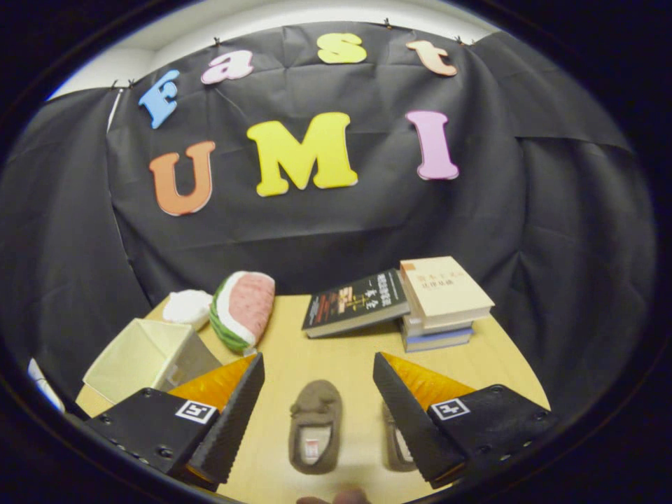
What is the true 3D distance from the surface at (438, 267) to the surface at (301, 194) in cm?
51.2

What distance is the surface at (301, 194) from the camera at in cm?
74.6

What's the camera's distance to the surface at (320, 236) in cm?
78.7

